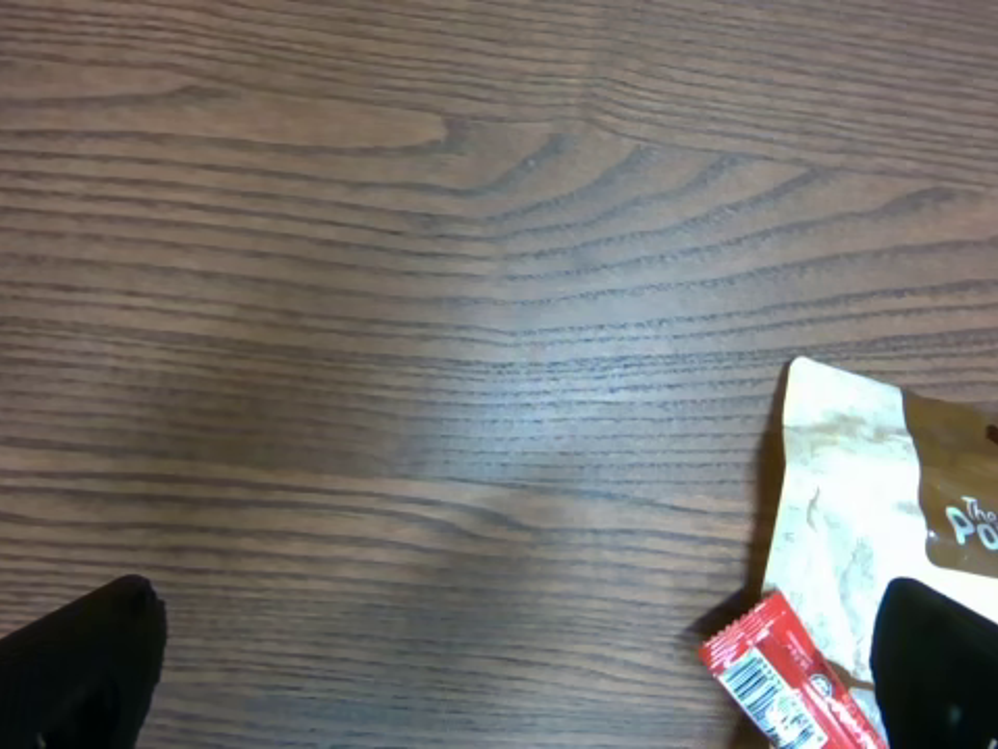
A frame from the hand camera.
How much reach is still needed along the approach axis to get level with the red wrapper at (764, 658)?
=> About 0.081 m
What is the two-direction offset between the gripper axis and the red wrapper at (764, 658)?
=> Right: 0.081 m and down: 0.101 m
